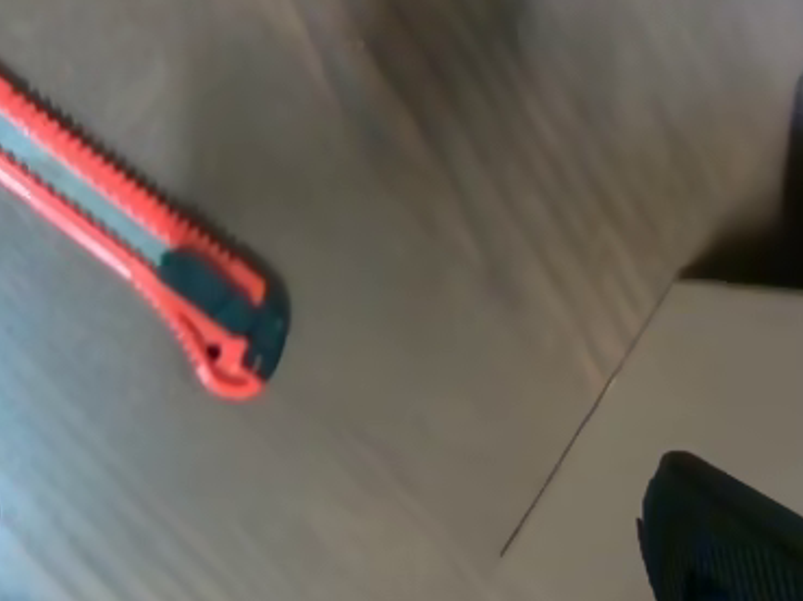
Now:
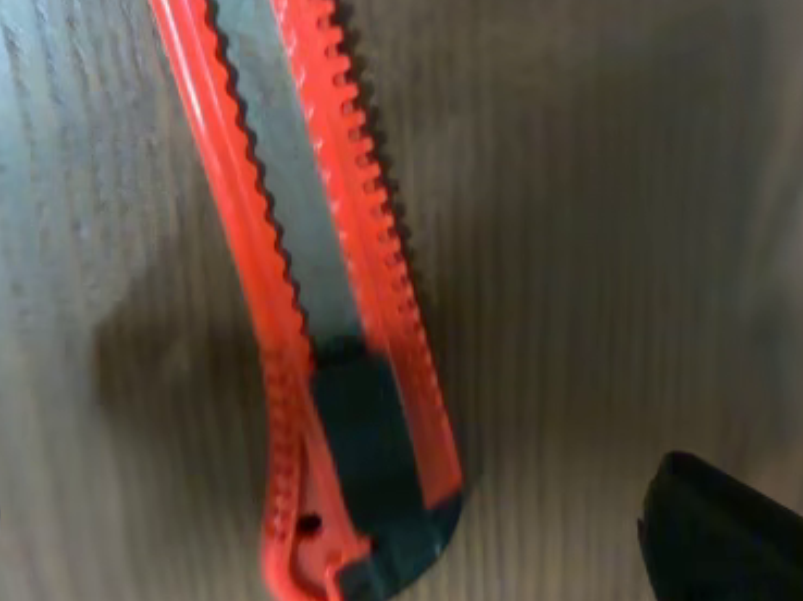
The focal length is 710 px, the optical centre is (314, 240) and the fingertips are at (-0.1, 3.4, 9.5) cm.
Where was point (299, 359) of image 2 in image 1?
[149, 274]
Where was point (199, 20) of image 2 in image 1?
[7, 163]
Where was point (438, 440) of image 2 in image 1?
[238, 271]
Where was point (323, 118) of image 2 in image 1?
[84, 167]
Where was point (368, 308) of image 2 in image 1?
[162, 233]
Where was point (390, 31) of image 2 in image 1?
[92, 115]
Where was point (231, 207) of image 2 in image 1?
[74, 229]
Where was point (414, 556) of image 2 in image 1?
[270, 333]
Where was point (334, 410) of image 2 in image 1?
[176, 285]
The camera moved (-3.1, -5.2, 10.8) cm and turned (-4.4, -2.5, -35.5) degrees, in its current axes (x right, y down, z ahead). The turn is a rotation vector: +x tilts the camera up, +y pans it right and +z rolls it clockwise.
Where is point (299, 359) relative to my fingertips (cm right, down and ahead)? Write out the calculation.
Same point in image 1: (149, 274)
Lens distortion: small
Corrected for the turn = (149, 274) rotated by (4.4, 2.5, 35.5) degrees = (206, 130)
Parallax in y = 130 - 359 = -229 px
Pixels from centre = 130 - 240 = -110 px
Depth = (focal length * move down - pixels from centre * move ahead) / parallax = (710 * (-5.2) - (-110) * 10.8) / (-229) = (-3692 - (-1188)) / (-229) = -2504 / (-229) = 10.9 cm
Right of the camera = (x - centre x) * depth / focal length = (299 - 314) * 10.9 / 710 = -0.2 cm
Down from the camera = (y - centre y) * depth / focal length = (359 - 240) * 10.9 / 710 = 1.8 cm
From the fingertips = (right, down, depth) - fingertips = (-0.2, 1.8, 10.9) - (-0.1, 3.4, 9.5) = (-0.1, -1.6, 1.4) cm
Between the fingers? no
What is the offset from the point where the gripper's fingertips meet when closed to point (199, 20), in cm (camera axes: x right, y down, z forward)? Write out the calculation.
Same point in image 1: (7, 163)
Lens distortion: small
Corrected for the turn = (7, 163) rotated by (4.4, 2.5, 35.5) degrees = (153, -44)
Parallax in y = -44 - 20 = -64 px
Pixels from centre = -44 - 240 = -284 px
Depth = (focal length * move down - pixels from centre * move ahead) / parallax = (710 * (-5.2) - (-284) * 10.8) / (-64) = (-3692 - (-3067.2)) / (-64) = -624.8 / (-64) = 9.8 cm
Right of the camera = (x - centre x) * depth / focal length = (199 - 314) * 9.8 / 710 = -1.6 cm
Down from the camera = (y - centre y) * depth / focal length = (20 - 240) * 9.8 / 710 = -3.0 cm
From the fingertips = (right, down, depth) - fingertips = (-1.6, -3.0, 9.8) - (-0.1, 3.4, 9.5) = (-1.5, -6.4, 0.3) cm
Between the fingers? no
